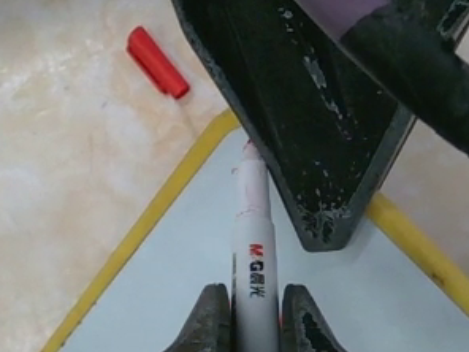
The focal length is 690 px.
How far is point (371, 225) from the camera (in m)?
0.18
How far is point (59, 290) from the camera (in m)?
0.35
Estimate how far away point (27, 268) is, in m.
0.35
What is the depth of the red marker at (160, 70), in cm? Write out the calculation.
Physical size ≈ 4.2 cm
Endpoints: (131, 34), (182, 97)
Apparent size = sqrt((182 - 131)^2 + (97 - 34)^2) = 81 px
Distance from the camera = focal length * physical size / apparent size = 690 * 4.2 / 81 = 35.8 cm
